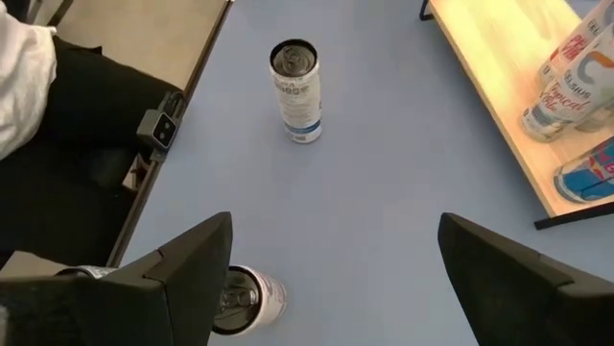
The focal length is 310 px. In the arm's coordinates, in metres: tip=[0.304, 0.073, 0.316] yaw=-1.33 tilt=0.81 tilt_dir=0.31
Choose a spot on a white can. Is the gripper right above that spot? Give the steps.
White can: pixel (598, 19)
Spot straight below the gripper: (338, 297)
Gap right in the image ≈ 0.260 m
Gap up in the image ≈ 0.235 m
Image right, in the arm's axes = (cos(yaw), sin(yaw)) = (cos(-1.33), sin(-1.33)) = (0.238, -0.971)
Image up, in the arm's axes = (-sin(yaw), cos(yaw)) = (0.971, 0.238)
Move = gap right * image right + gap up * image up = 0.260 * (0.238, -0.971) + 0.235 * (0.971, 0.238) = (0.290, -0.197) m
Target = tip + move = (0.304, 0.073) + (0.290, -0.197) = (0.594, -0.124) m
Distance to move = sqrt(0.290^2 + (-0.197)^2) = 0.351 m
Lined up (within 0.02 m)? 0.351 >= 0.02, so no
